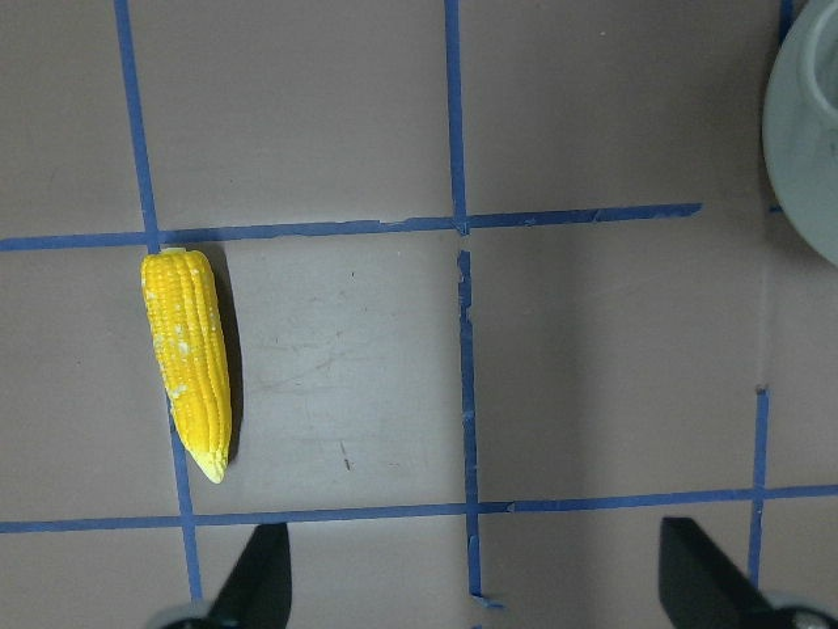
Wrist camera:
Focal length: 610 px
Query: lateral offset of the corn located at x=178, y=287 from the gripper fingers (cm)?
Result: 18.8 left
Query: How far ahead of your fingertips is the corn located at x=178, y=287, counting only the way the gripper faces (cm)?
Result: 27.7
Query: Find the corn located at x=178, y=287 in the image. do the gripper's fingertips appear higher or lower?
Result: lower
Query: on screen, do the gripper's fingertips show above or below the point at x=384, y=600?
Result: above
